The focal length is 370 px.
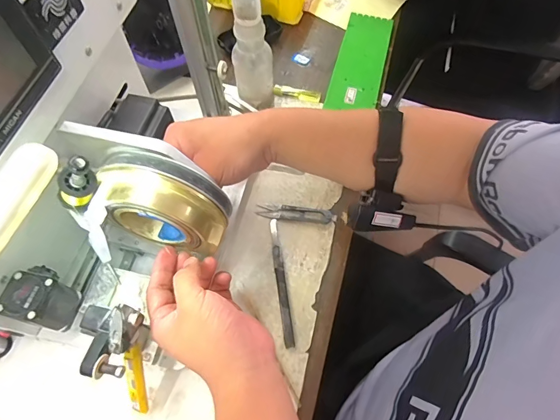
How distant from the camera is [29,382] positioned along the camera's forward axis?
0.410 meters

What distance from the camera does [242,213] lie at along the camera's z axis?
505 millimetres

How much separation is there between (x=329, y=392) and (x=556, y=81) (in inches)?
37.16

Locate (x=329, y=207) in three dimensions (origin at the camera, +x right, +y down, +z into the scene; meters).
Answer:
(0.071, -0.004, 0.510)

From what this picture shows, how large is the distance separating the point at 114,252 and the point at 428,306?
0.412m

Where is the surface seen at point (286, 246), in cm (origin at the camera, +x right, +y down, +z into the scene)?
(1.0, 4.8, 48.0)

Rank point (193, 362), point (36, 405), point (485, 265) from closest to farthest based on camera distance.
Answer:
point (193, 362), point (36, 405), point (485, 265)

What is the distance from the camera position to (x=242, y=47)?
1.631 ft

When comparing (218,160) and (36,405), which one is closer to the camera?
(218,160)

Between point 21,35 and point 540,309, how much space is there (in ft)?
1.449

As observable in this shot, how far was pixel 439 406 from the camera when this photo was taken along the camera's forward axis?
31.9 cm

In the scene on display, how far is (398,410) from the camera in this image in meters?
0.361

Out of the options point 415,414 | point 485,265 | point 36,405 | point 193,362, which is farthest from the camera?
point 485,265

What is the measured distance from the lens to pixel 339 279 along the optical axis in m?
0.456

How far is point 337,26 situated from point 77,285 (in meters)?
0.601

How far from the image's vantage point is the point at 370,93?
588mm

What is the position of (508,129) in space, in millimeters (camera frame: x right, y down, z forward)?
(213, -75, 334)

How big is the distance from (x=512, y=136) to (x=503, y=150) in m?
0.018

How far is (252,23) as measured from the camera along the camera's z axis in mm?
463

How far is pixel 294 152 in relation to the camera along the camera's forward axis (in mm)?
368

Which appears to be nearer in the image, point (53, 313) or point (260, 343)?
point (260, 343)

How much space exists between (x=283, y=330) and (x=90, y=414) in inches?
8.72
